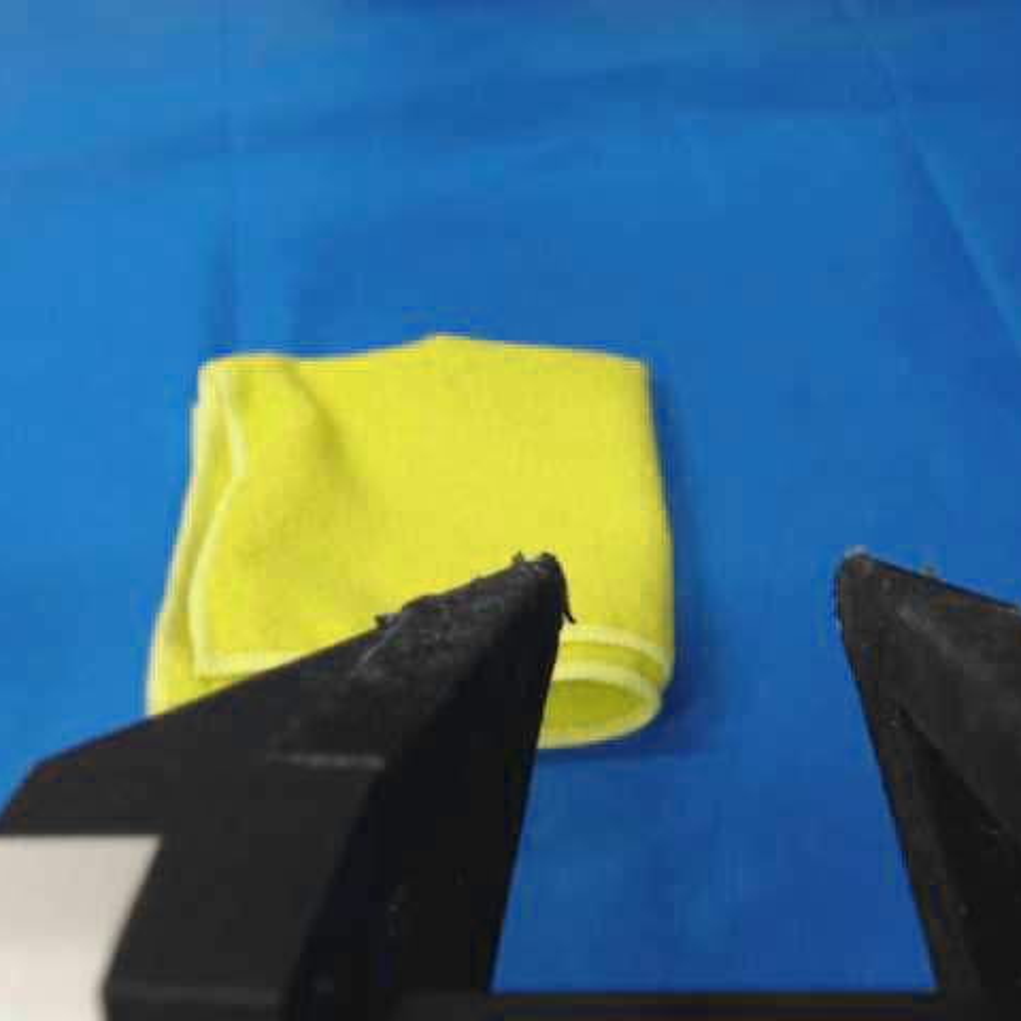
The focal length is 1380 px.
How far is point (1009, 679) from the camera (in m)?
0.105
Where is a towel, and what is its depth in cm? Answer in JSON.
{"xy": [417, 511], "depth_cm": 42.7}
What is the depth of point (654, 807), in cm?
36.9
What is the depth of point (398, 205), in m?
0.537
